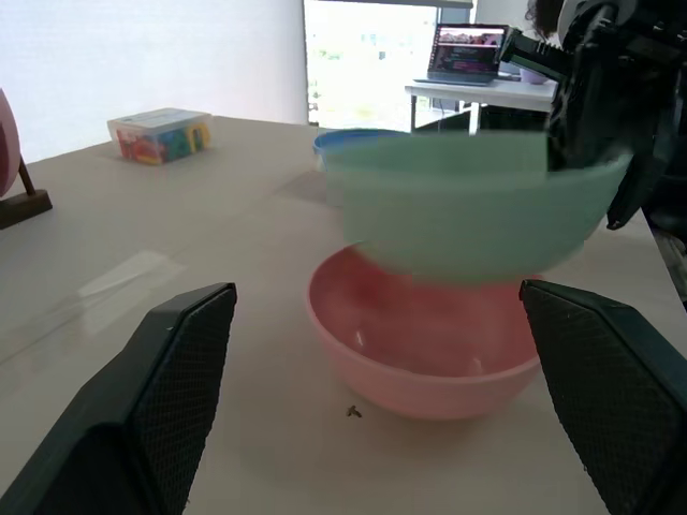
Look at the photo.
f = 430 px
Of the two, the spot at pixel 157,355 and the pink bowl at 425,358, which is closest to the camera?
spot at pixel 157,355
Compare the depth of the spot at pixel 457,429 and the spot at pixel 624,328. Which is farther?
spot at pixel 457,429
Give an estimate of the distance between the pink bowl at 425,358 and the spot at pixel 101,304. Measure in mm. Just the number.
252
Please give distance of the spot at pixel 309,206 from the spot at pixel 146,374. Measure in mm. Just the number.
431
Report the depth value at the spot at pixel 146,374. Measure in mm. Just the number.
62
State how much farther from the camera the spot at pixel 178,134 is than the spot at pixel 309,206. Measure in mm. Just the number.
177
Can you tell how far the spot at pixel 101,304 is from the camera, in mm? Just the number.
330
